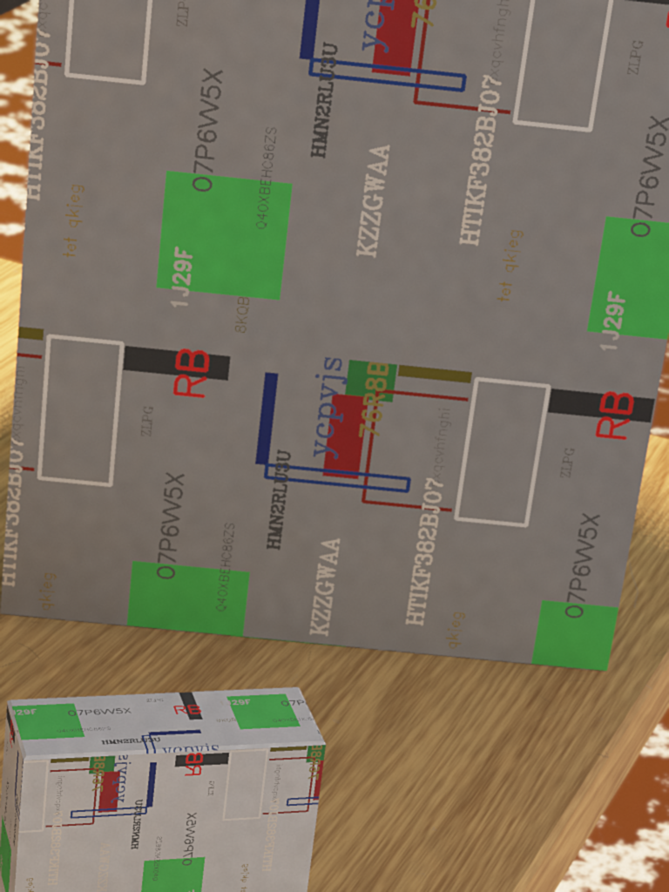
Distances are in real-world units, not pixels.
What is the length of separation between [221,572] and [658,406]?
1787 millimetres

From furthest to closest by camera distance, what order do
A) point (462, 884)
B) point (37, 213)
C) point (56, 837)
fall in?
point (37, 213) → point (462, 884) → point (56, 837)

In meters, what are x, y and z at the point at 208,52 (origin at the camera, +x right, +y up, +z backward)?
(-0.038, 0.119, -0.770)

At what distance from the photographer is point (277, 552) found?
844 millimetres

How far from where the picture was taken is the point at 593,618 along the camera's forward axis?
2.808 ft

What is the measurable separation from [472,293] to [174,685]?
0.524ft

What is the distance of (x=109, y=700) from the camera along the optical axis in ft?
2.23

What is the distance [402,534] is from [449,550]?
0.02 metres

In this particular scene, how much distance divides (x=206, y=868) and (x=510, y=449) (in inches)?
8.09

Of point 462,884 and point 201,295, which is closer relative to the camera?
point 462,884

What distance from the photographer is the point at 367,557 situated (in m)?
0.84

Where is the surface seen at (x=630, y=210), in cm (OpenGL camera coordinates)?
(9.2, 7.4, -79.3)

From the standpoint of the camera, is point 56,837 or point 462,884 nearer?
point 56,837

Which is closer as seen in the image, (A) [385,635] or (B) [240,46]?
(B) [240,46]

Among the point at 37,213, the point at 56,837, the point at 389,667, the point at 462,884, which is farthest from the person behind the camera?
the point at 389,667

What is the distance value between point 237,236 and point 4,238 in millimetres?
2049

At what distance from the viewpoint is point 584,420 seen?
0.82 metres

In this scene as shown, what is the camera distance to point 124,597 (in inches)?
33.52

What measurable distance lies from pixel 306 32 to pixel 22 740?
0.788 ft

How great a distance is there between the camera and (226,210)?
0.79 meters

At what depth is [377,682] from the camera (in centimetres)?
84.2

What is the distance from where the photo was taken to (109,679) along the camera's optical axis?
82.6 centimetres

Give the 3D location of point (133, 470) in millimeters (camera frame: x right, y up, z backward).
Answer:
(-66, -8, -831)
